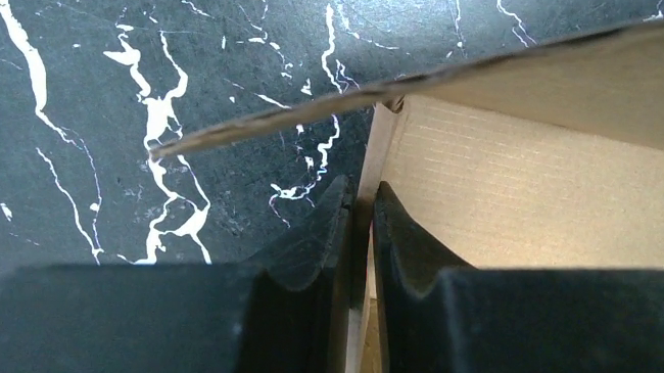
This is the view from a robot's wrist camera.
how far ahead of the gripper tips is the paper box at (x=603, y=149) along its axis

In the pointing direction, the distance still to close between the jaws and the paper box is 2.5 cm.

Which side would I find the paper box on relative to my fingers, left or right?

With respect to the fingers, the paper box is located on the right.

